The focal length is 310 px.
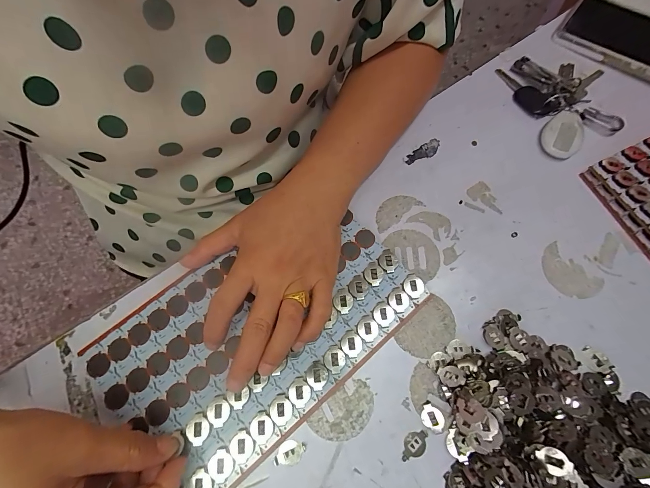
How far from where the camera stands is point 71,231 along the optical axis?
1.108 m

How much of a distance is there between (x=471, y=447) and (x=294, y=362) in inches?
5.63

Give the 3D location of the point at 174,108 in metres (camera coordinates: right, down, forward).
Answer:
(-0.099, -0.089, 0.206)

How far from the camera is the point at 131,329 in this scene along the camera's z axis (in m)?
0.260

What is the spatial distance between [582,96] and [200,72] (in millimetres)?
404

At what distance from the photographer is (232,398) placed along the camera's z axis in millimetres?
239

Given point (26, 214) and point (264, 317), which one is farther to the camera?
point (26, 214)

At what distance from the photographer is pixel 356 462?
22.9cm

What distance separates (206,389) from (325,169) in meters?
0.200

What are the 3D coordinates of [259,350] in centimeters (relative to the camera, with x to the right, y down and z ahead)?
(-4.8, 7.9, 22.9)

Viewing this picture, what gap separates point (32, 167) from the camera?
1.216 m

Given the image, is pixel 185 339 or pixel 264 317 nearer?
pixel 264 317

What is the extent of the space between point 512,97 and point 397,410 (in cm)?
35.5

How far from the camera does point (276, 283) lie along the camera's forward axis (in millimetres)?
234

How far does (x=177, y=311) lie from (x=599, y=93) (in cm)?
50.0

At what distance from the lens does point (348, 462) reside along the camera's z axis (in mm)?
229

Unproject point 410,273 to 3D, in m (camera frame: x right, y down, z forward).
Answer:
(0.075, 0.026, 0.273)

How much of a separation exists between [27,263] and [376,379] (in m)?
1.320

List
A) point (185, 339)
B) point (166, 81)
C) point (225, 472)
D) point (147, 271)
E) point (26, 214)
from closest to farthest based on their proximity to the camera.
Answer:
point (166, 81) < point (225, 472) < point (185, 339) < point (147, 271) < point (26, 214)

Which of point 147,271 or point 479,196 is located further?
point 147,271

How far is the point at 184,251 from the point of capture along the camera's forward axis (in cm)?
34.2

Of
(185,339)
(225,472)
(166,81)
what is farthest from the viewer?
(185,339)

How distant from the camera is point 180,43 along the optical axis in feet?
0.615
